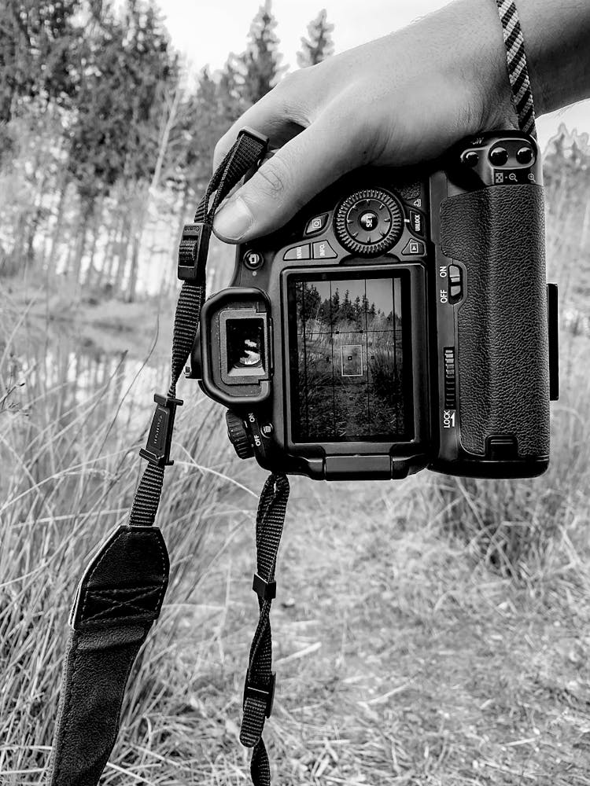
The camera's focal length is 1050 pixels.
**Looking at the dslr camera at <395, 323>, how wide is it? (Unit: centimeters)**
Around 14.7 cm across.

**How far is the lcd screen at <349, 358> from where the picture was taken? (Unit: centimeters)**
Close to 40.5 cm.

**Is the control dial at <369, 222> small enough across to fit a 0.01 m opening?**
No

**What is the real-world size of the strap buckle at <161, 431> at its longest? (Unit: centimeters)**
I'd say 2.8 cm.

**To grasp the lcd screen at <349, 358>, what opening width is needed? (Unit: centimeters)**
6.5 cm or so.

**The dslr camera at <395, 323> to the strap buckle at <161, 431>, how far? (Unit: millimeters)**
Approximately 100 mm.

